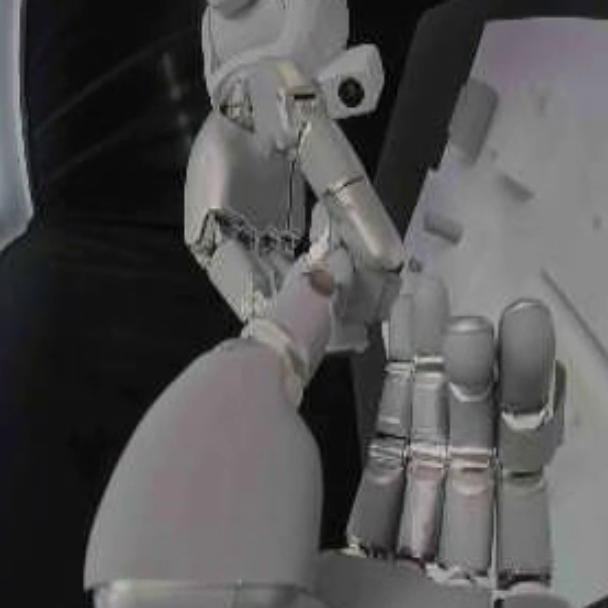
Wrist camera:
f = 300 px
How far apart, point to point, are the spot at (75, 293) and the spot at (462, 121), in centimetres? Somewhere around 147.2 cm.
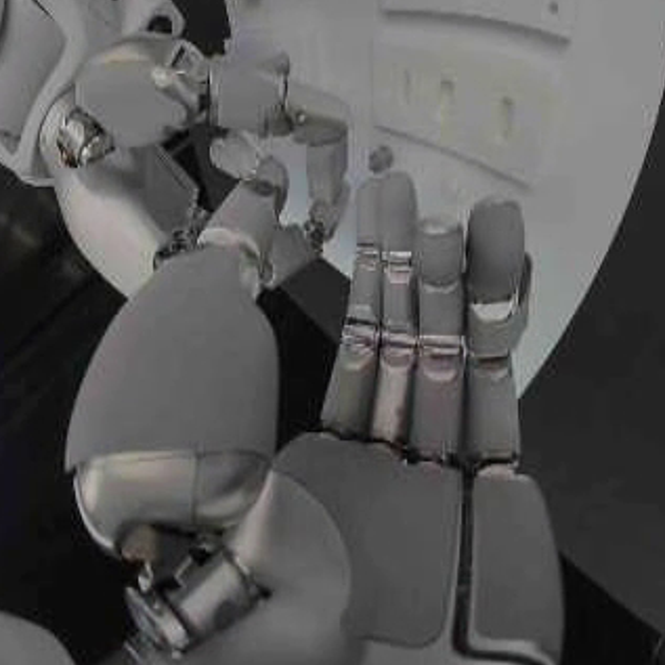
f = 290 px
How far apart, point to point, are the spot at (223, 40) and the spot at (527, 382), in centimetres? Somewhere around 45.5 cm.
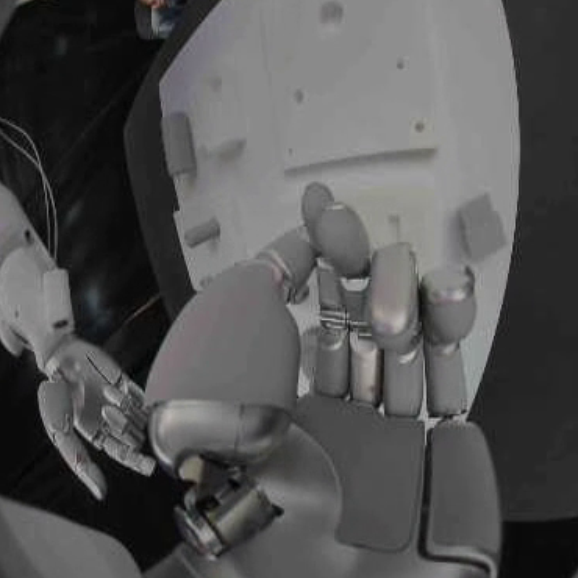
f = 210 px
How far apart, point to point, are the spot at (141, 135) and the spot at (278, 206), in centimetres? Somewhere around 40.8 cm.
